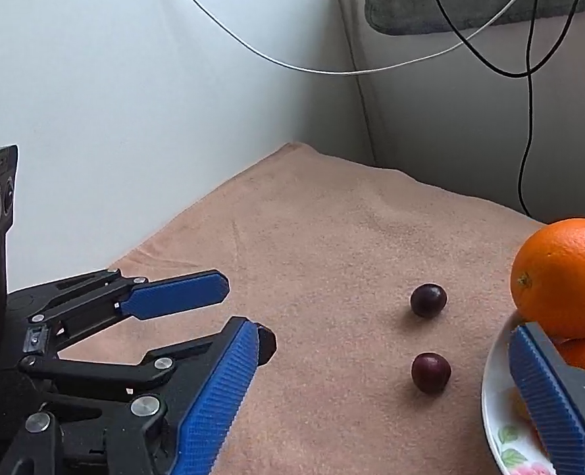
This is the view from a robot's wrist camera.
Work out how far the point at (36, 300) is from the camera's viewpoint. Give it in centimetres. 18.4 centimetres.
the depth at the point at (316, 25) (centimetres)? 48.5 centimetres.
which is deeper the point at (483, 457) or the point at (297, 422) The point at (297, 422).
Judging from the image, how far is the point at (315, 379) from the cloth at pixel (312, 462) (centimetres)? 5.8 centimetres.
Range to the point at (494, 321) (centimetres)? 23.7 centimetres.
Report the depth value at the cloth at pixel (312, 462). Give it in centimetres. 21.0 centimetres.
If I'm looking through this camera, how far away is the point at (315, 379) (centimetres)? 25.4 centimetres.
